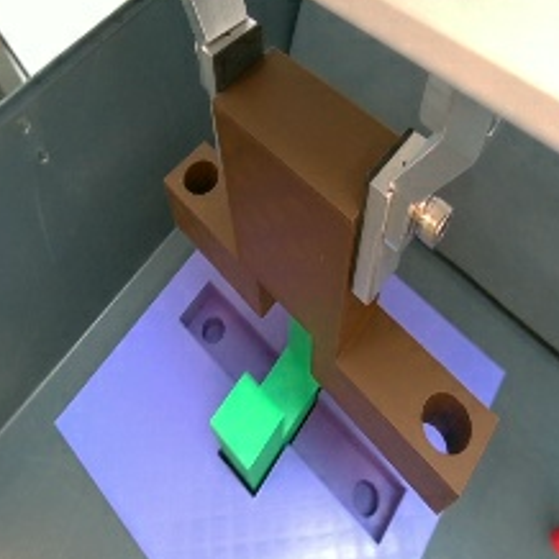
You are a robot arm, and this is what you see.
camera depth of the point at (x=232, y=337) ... 32.1 cm
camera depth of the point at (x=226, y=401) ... 22.6 cm
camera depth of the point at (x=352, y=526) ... 25.2 cm
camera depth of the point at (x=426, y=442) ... 15.6 cm
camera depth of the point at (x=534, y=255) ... 34.1 cm
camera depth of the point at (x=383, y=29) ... 7.5 cm
